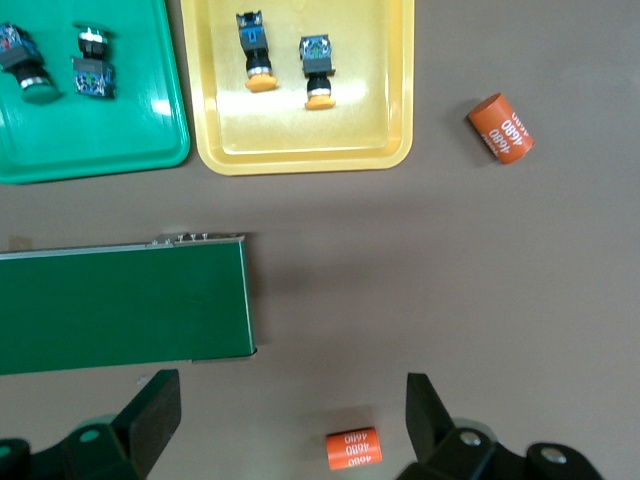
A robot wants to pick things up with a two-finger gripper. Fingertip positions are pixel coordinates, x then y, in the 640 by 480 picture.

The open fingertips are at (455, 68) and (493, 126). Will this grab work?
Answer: No

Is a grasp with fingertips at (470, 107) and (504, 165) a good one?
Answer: Yes

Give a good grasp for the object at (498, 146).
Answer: [[467, 148], [523, 111]]

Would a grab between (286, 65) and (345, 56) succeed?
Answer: Yes

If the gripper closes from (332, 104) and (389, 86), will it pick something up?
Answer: No

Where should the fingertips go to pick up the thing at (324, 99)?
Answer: [[295, 76], [342, 72]]

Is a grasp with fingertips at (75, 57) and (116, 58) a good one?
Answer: Yes

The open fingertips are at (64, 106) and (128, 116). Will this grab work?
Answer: No

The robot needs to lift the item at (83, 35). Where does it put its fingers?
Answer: [[61, 65], [131, 64]]

